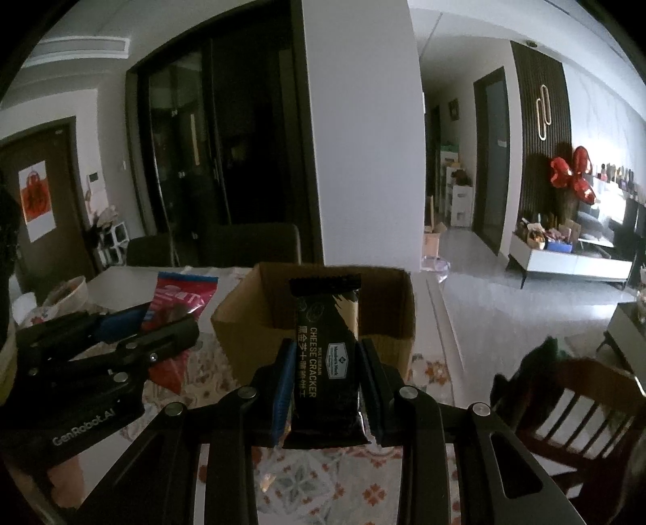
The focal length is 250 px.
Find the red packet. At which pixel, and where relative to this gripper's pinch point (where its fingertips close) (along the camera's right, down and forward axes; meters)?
(182,299), offset (-0.093, -0.023, 0.009)

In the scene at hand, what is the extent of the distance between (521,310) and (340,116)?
6.005ft

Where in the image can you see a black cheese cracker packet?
(327, 364)

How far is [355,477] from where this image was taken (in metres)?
0.22

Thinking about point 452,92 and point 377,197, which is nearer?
point 377,197

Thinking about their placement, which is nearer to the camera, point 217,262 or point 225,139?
point 217,262

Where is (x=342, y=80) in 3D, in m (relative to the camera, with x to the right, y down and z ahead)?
(0.082, -1.024, 0.994)

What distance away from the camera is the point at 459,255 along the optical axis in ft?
7.72

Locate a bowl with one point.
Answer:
(69, 295)

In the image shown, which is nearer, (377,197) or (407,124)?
(407,124)

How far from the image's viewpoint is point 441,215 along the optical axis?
10.931 feet

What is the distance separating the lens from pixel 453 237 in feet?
9.19

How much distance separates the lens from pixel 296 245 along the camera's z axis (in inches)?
29.05

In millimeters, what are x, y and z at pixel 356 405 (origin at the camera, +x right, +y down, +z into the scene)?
(13, 56, 100)

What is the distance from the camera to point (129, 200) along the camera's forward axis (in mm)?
1569

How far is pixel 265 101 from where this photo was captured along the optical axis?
124.7cm

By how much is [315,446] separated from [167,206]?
2.16 metres

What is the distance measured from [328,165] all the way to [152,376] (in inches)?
52.06

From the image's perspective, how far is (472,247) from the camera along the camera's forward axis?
2.53 meters

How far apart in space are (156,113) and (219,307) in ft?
6.72

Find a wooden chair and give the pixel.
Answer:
(592, 381)
